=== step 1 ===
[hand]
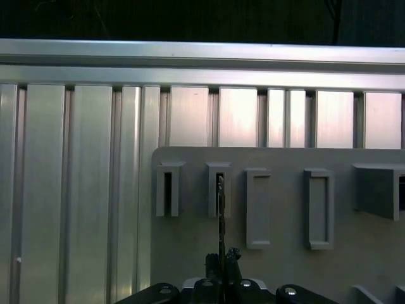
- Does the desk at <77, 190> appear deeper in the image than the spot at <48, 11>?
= No
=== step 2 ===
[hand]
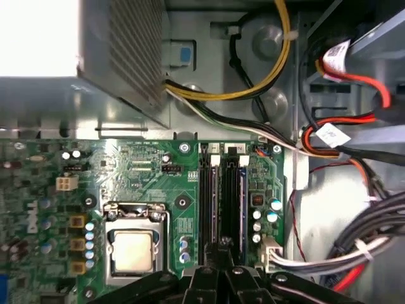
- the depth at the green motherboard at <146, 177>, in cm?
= 20
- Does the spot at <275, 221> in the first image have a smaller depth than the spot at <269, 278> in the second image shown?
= No
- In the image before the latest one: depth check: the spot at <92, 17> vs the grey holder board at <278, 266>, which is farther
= spot at <92, 17>
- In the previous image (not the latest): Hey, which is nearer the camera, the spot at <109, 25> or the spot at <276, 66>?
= spot at <276, 66>
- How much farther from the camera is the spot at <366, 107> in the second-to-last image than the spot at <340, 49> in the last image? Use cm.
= 7
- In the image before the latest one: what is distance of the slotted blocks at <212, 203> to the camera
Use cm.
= 19
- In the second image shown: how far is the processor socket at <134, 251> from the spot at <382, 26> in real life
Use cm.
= 21
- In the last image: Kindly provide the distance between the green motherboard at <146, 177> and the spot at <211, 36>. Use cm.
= 13
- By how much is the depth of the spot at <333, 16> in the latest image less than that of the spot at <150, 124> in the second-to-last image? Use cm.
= 4
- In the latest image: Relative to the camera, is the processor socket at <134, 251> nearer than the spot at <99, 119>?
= No
